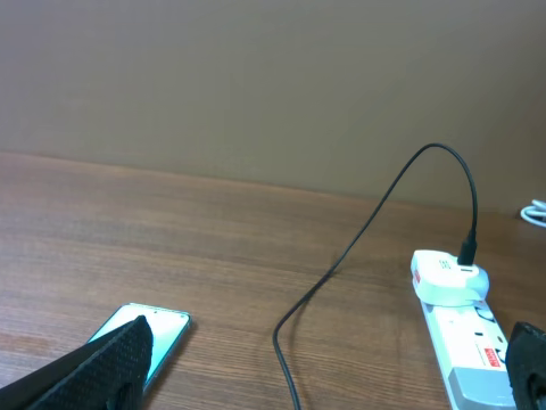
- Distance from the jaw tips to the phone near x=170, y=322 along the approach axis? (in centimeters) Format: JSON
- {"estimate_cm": 17.8}
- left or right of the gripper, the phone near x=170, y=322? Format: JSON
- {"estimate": "left"}
